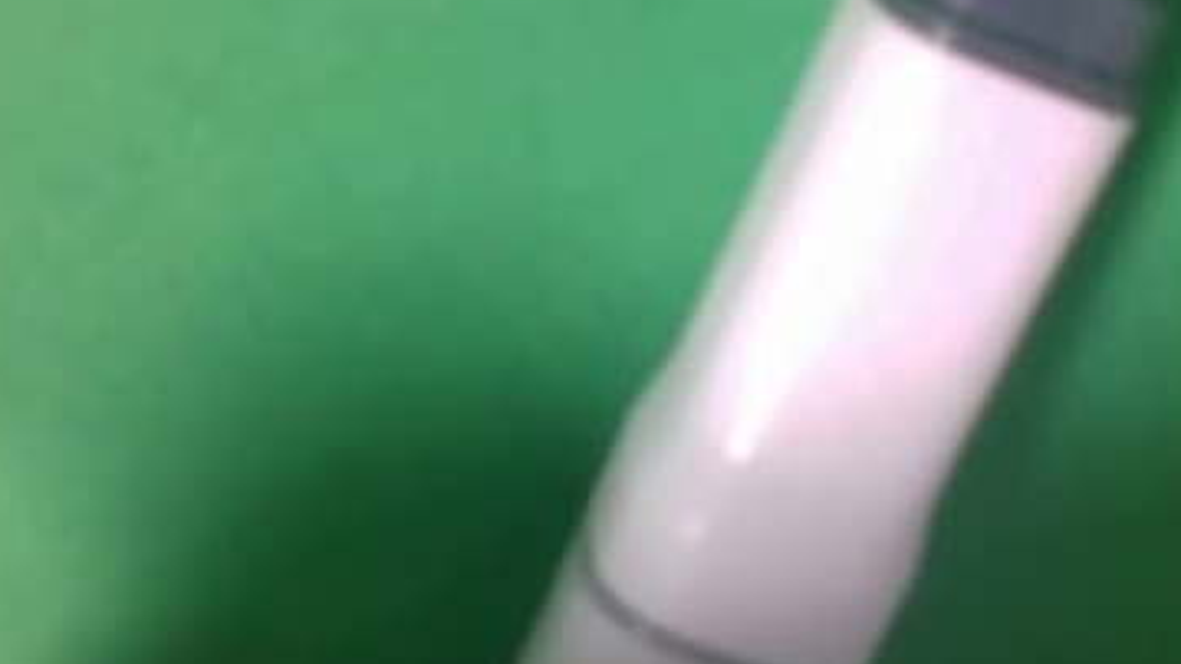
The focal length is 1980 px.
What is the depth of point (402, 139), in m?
0.098
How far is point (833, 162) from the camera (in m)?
0.091
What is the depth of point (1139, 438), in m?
0.102
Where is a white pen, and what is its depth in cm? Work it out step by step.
Pixel: (735, 583)
Endpoints: (596, 494), (881, 636)
Apparent span = √((881 - 596)² + (636 - 494)²) = 318 px
Actual span ≈ 1.6 cm
Distance = focal length · actual span / apparent span = 1980 · 1.6 / 318 = 10.0 cm
